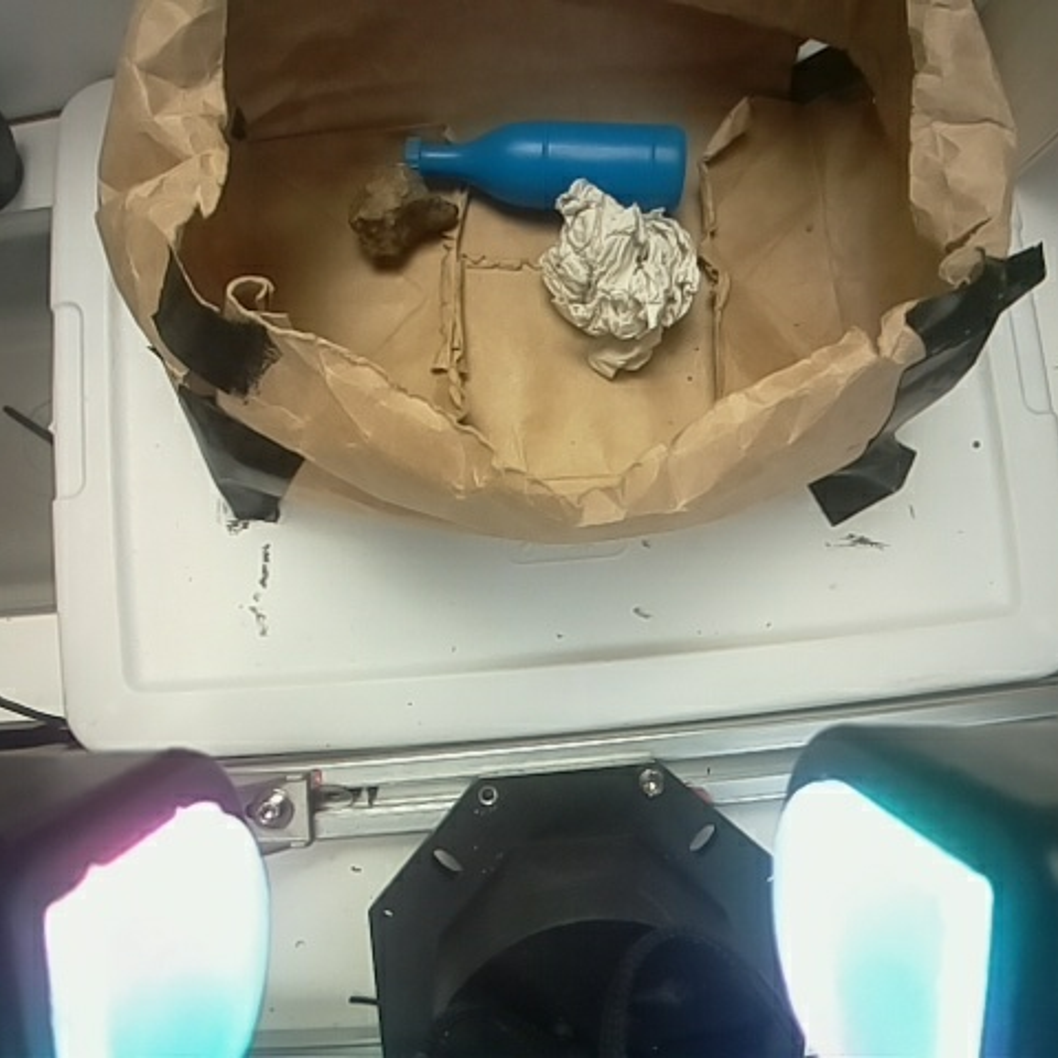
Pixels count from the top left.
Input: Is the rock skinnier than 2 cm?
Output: nope
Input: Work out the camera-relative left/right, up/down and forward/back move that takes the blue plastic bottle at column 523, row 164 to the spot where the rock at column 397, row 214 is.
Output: left by 4.7 cm, down by 2.1 cm and back by 0.3 cm
